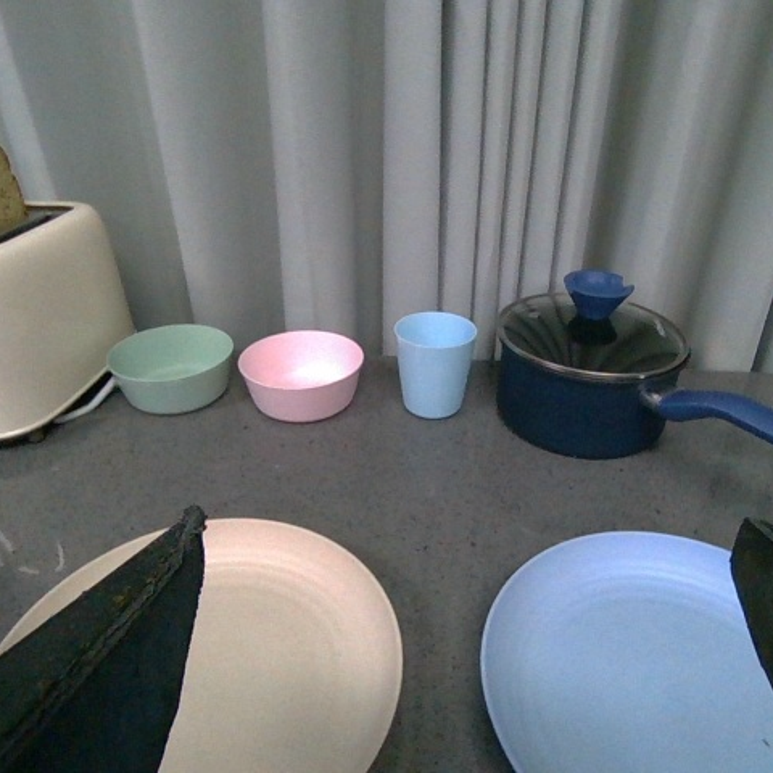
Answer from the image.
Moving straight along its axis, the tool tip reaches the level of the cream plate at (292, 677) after 15.4 centimetres.
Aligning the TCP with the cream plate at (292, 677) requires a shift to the left.
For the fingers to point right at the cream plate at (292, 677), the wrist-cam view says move down.
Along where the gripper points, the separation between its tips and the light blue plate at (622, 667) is 16.7 centimetres.
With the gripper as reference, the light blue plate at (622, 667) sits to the right.
